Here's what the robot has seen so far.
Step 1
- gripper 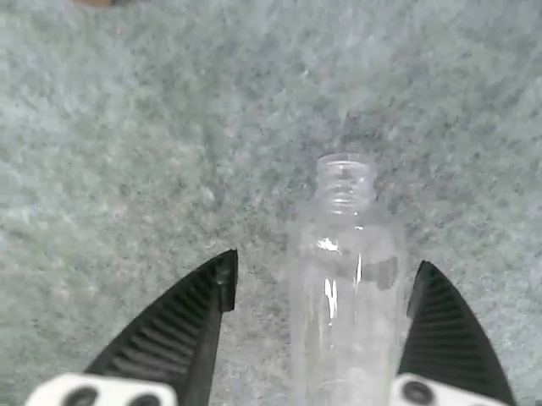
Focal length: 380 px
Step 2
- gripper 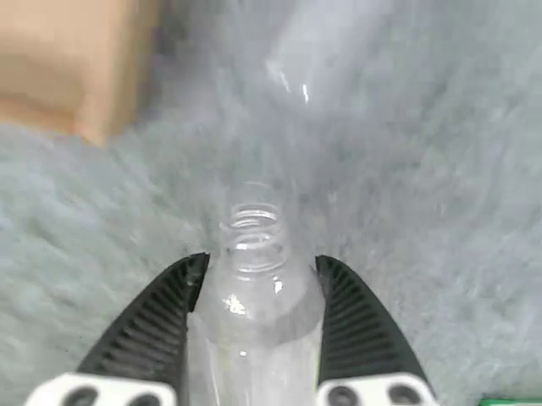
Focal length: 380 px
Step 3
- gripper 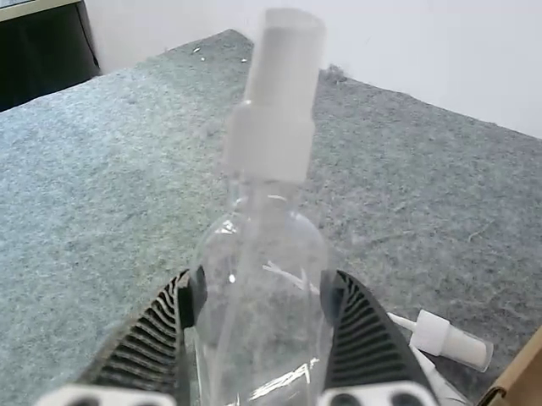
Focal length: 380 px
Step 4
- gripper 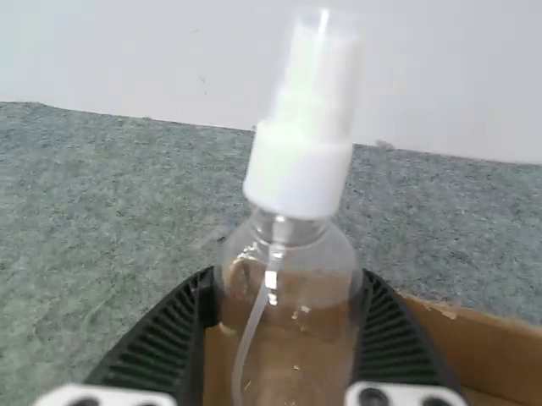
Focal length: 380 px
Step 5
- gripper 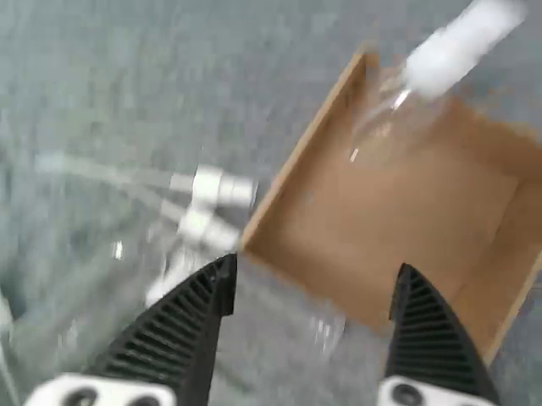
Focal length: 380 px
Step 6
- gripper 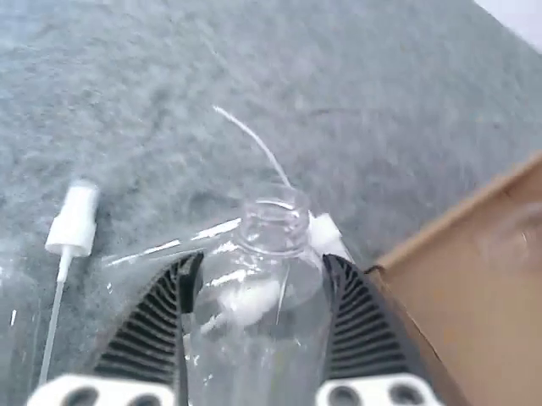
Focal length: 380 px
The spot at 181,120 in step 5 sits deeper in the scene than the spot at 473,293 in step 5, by 5 cm.
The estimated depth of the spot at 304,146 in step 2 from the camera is 20 cm.
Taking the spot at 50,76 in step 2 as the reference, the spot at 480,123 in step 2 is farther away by 4 cm.
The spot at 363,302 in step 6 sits 11 cm from the camera.
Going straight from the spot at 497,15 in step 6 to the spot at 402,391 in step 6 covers 40 cm.
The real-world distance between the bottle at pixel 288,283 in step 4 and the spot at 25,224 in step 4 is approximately 21 cm.
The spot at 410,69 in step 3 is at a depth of 45 cm.
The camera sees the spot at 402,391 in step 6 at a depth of 8 cm.
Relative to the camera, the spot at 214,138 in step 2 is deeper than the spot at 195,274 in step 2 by 7 cm.
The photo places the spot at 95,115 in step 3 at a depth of 44 cm.
